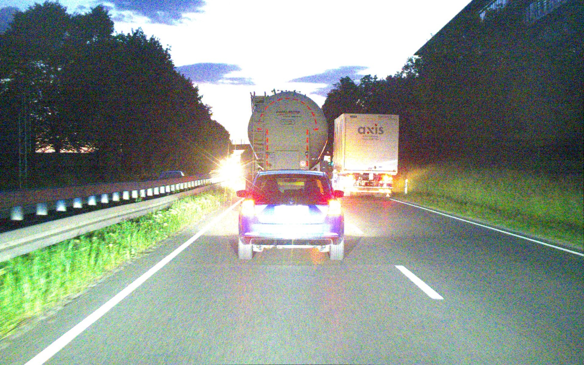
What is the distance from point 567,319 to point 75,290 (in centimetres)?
541

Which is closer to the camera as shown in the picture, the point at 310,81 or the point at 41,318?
the point at 41,318

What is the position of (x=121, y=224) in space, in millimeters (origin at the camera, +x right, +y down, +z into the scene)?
(-2983, 793, 18406)

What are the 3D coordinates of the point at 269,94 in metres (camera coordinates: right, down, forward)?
(-0.62, -2.52, 31.49)

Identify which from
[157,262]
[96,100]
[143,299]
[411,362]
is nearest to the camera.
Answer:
[411,362]

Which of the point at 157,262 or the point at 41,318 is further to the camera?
the point at 157,262

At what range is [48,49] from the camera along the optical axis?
251ft

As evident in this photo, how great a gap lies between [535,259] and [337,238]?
397 cm

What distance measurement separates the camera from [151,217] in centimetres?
2240

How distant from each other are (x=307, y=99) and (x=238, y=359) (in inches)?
915

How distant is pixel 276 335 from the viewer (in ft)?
30.4

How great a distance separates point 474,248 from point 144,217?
6.75 meters

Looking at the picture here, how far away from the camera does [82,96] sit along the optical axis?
77207mm

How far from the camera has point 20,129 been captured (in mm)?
58187

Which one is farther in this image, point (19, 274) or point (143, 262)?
point (143, 262)

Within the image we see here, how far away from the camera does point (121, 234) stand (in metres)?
18.6

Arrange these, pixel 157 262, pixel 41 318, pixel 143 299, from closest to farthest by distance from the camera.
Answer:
pixel 41 318 → pixel 143 299 → pixel 157 262

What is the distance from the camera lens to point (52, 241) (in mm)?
13071

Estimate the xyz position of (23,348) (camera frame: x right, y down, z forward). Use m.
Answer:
(-2.20, 1.39, 8.61)

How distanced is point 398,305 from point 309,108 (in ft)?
65.6

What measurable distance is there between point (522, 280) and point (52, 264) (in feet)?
20.4

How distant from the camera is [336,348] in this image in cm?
872

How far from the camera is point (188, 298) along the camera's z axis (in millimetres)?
11803
